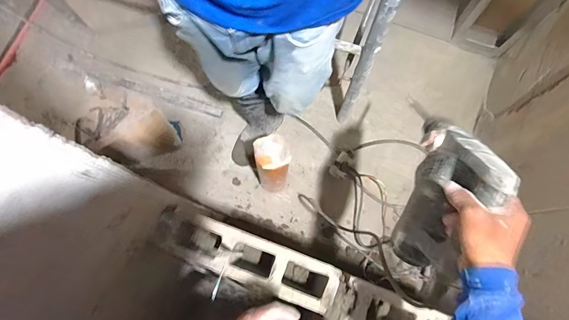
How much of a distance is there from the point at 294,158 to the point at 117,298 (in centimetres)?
89.3

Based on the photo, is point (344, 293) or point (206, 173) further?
point (206, 173)

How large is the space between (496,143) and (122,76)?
1.514 metres

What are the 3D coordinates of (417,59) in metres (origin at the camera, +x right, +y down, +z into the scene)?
(0.532, -0.403, 1.421)

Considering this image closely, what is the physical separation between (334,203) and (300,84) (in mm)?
694

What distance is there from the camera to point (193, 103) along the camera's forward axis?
1.491 m

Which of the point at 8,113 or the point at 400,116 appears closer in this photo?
the point at 8,113

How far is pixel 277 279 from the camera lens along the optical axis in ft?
2.255

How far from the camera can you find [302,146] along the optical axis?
140.6 cm

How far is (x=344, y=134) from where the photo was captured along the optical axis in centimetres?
146.0

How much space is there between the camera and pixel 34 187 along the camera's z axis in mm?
355

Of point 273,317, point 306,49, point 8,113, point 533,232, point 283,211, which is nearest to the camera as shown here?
point 8,113

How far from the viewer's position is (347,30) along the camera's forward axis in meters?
1.509

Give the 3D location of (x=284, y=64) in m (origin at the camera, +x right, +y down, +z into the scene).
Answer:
(-0.002, -0.190, 0.702)

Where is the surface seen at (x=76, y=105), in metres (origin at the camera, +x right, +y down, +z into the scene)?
(-0.967, -0.253, 1.587)

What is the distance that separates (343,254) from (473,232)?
959 millimetres

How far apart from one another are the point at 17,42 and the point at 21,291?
171.8 cm

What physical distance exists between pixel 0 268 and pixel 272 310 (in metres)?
0.336

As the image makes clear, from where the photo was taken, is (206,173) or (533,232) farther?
(206,173)

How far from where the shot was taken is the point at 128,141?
1.373 meters

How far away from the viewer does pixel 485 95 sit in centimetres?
146.6

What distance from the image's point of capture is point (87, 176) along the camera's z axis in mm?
435

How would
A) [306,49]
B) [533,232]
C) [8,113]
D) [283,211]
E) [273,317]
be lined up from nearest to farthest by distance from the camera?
[8,113] → [273,317] → [306,49] → [533,232] → [283,211]
